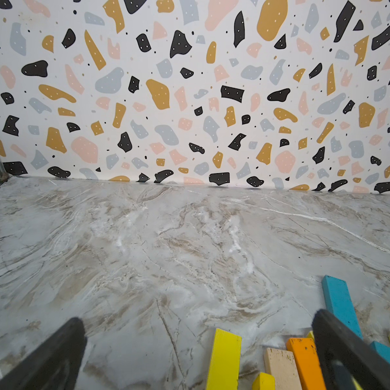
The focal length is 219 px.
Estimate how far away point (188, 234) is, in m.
0.40
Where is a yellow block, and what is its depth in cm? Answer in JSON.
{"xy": [224, 357], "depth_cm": 22.9}
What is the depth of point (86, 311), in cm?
26.8
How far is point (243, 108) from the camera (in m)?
0.50
